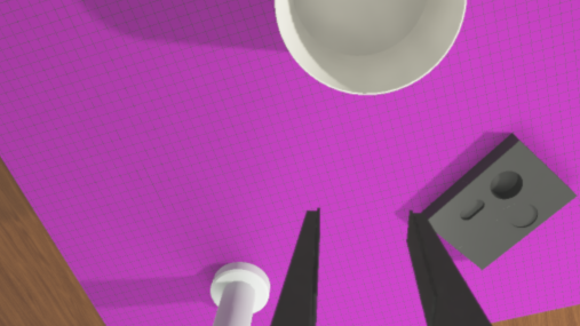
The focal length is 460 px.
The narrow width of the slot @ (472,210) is 2cm.
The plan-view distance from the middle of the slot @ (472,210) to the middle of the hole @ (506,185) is 6cm.
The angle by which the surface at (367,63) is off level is 87 degrees.
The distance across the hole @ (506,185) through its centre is 4cm.
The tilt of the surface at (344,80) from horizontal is 89 degrees.
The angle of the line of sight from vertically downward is 27 degrees.
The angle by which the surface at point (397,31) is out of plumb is 90 degrees.
